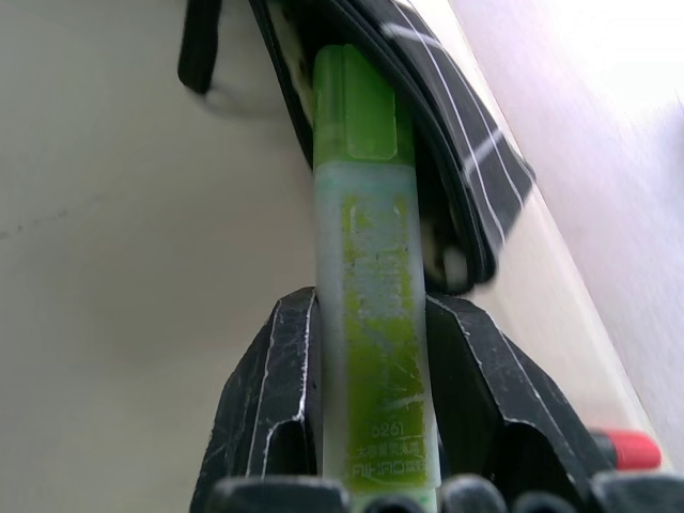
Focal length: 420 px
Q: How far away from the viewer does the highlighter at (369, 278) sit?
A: 88 millimetres
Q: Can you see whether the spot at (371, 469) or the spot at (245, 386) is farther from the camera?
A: The spot at (371, 469)
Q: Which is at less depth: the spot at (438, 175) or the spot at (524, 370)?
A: The spot at (524, 370)
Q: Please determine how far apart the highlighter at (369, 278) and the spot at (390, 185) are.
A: 22 millimetres
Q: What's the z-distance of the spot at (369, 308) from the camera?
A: 87 millimetres
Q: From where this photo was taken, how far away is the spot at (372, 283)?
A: 88 millimetres
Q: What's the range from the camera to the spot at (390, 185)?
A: 94 millimetres
